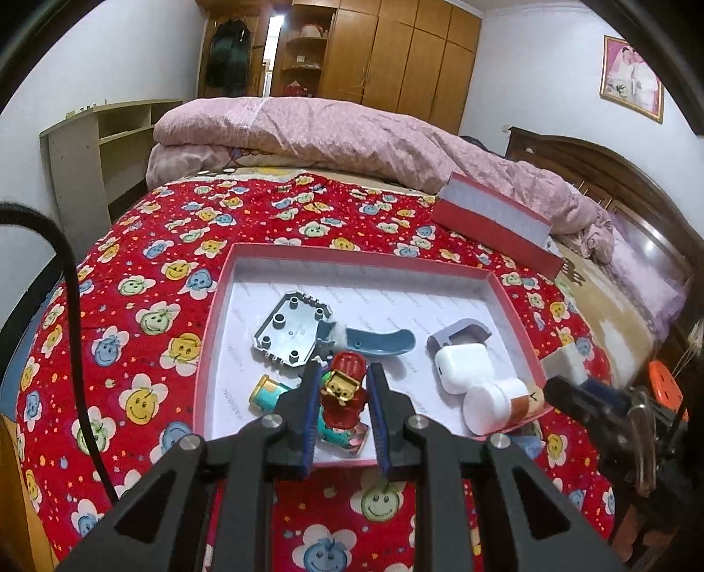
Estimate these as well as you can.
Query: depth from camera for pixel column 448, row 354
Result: 207 millimetres.
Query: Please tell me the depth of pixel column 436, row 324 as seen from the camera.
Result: 253 millimetres.
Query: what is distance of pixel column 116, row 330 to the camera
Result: 171 millimetres.
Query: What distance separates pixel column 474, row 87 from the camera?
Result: 2117 millimetres.
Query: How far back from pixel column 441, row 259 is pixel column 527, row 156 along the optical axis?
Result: 1242 millimetres.
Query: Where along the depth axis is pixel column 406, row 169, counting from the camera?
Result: 680 millimetres.
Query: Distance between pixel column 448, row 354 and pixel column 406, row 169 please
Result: 636 millimetres.
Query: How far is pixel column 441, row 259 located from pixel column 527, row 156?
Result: 2189 millimetres.
